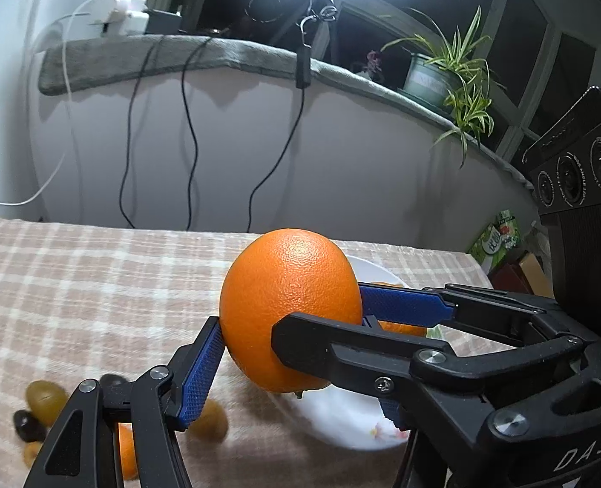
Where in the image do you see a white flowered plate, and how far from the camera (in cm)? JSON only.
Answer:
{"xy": [340, 421], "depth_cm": 14.6}

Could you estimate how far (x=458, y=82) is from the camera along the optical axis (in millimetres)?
396

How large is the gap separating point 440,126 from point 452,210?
274mm

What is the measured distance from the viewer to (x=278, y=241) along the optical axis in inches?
4.14

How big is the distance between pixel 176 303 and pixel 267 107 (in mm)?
306

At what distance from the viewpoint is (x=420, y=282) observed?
1.056 ft

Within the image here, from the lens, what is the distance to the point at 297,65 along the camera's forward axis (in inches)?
12.11

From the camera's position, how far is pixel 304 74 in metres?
0.299

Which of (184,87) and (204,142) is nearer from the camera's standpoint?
(184,87)

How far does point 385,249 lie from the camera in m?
0.351

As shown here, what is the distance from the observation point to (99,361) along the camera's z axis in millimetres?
133

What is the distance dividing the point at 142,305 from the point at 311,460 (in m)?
0.175

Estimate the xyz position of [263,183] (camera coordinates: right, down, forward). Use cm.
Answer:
(-6.5, -10.7, 44.8)

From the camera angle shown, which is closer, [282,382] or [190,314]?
[282,382]

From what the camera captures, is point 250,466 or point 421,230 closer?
point 250,466

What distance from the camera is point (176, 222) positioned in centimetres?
45.3

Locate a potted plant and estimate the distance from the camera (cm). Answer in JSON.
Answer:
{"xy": [442, 76], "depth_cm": 40.3}

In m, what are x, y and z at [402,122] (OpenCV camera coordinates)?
(0.187, -0.222, 0.416)

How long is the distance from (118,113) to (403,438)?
0.497 meters

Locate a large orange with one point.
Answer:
(291, 306)

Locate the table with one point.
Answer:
(63, 293)
